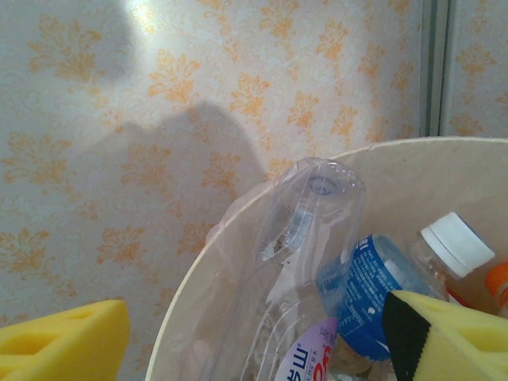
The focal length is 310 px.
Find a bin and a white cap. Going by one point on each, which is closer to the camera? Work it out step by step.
Bin: at (417, 178), depth ~ 21.5 cm
White cap: at (452, 240), depth ~ 16.2 cm
Compare the depths: 16.2 < 21.5
Answer: white cap
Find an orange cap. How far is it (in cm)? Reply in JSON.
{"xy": [496, 279], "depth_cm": 20.9}
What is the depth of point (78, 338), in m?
0.072
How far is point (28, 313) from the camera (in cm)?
31.7
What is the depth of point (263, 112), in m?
0.387
